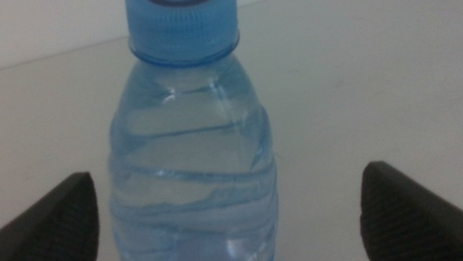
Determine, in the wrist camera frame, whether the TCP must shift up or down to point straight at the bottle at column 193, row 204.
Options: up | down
down
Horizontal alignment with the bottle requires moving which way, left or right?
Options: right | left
left
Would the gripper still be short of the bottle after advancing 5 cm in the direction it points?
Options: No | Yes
Yes
